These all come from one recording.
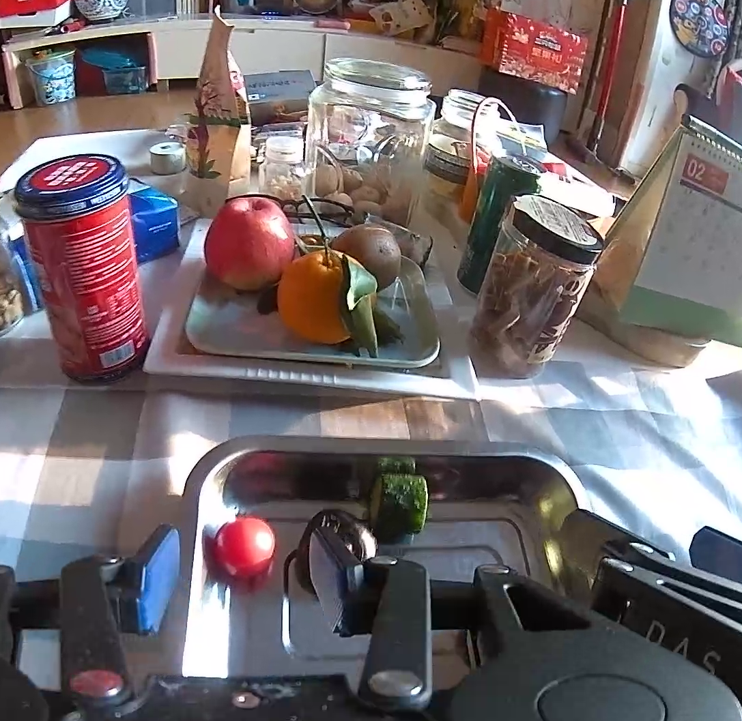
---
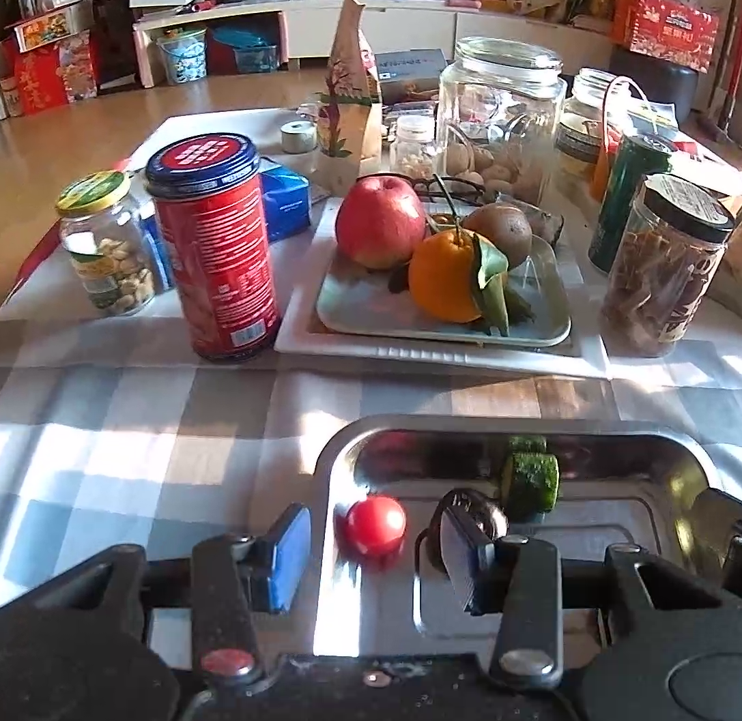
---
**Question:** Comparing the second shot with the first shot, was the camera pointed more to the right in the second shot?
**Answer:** no

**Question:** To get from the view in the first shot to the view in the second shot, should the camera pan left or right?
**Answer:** left

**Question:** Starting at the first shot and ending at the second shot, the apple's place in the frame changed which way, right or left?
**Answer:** right

